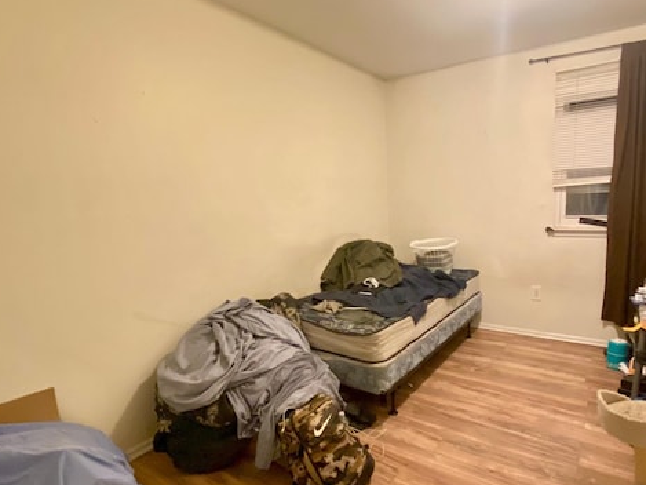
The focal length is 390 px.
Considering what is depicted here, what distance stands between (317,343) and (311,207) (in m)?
1.18

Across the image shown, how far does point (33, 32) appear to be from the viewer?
1809 millimetres

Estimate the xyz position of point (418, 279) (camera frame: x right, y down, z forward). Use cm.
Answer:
(78, 30, 308)

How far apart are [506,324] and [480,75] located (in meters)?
2.30

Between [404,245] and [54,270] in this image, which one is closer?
[54,270]

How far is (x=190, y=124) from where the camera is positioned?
2369 millimetres

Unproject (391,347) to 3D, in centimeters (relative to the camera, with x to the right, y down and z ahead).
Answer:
(42, 63, 226)

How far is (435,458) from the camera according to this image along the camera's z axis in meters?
1.93

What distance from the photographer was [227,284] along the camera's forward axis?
2.58m

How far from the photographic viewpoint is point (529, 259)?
3.33 meters

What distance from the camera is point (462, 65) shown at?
11.5 feet

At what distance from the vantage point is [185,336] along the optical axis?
2.23m

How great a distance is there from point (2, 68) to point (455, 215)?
331 cm

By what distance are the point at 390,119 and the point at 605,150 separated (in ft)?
6.46

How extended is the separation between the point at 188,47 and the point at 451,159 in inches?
95.6

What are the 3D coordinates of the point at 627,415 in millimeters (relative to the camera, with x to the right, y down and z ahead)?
(1140, 647, 1347)

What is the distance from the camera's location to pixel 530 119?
3214 mm

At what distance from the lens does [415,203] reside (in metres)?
3.98

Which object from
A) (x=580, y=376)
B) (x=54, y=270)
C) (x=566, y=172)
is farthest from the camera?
(x=566, y=172)

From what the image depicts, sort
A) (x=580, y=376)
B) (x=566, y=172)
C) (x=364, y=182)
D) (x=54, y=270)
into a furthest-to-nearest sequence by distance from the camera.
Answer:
(x=364, y=182)
(x=566, y=172)
(x=580, y=376)
(x=54, y=270)

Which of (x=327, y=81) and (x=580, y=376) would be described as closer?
(x=580, y=376)

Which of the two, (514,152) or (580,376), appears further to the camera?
(514,152)

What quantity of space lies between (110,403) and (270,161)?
1.75 metres
